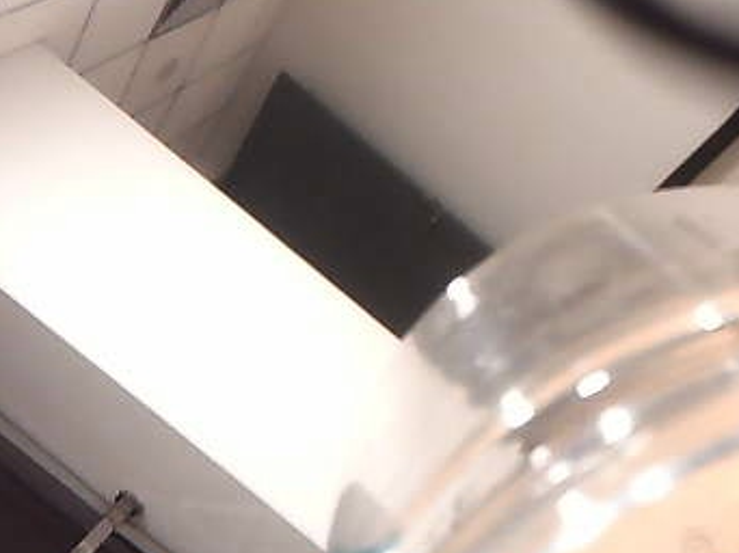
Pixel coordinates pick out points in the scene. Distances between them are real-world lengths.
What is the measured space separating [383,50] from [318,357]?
5.751 feet

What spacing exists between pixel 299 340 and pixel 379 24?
176.5 centimetres

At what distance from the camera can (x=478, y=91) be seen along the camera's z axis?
434.4 centimetres

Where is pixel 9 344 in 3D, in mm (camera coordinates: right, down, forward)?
(-982, 187, 2817)

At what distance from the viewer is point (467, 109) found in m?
4.411

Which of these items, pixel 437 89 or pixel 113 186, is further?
pixel 437 89

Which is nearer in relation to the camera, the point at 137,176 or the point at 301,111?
the point at 137,176

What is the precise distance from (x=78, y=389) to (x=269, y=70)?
2.239 meters

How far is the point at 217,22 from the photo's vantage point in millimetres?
3842

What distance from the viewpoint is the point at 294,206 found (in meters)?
4.993

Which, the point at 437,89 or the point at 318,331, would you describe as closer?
the point at 318,331

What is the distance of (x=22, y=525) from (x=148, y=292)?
846 millimetres

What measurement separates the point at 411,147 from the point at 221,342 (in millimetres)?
1922

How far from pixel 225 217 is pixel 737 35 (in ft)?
7.286

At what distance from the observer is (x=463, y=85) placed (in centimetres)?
435.3

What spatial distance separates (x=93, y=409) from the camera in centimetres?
286.4

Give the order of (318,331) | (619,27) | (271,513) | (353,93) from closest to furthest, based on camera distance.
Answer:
(271,513) → (318,331) → (619,27) → (353,93)

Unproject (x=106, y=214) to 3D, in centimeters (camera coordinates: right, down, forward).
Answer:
(-75.4, -17.9, 292.7)

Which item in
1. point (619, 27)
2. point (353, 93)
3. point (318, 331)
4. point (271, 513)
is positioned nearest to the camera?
point (271, 513)

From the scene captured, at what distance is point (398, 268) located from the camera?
16.408ft

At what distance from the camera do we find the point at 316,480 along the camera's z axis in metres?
2.997

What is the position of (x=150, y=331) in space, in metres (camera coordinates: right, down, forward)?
(-0.617, 0.156, 2.859)

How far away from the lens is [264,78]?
4.678 metres
